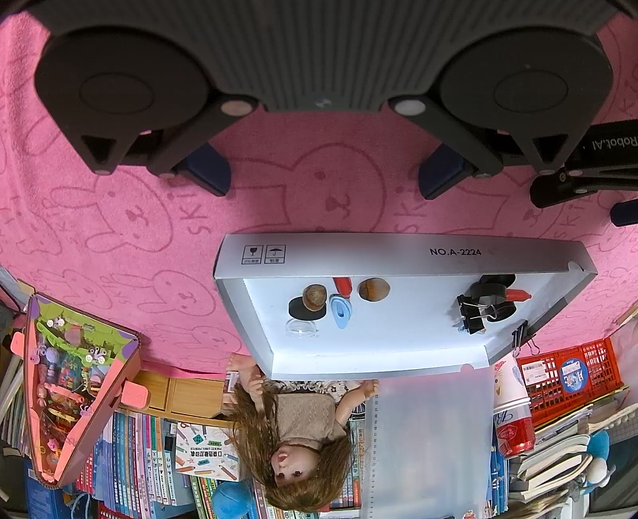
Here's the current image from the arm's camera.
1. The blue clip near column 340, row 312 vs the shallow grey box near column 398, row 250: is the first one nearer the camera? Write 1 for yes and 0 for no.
0
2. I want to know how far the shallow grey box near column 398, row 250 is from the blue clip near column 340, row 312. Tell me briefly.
It comes to 96 millimeters.
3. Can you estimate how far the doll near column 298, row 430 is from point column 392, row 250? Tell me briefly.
About 308 millimeters, straight-line.
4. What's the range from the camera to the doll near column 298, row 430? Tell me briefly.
The camera is 360 millimeters from the doll near column 298, row 430.
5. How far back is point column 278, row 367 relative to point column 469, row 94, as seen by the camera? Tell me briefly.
Estimated 299 millimeters.
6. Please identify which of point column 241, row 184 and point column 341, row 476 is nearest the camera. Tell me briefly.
It's point column 241, row 184.
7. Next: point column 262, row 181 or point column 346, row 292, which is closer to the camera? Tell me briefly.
Point column 262, row 181.
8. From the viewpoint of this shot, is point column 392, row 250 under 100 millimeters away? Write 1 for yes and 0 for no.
0
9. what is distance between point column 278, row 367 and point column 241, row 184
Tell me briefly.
It comes to 255 millimeters.
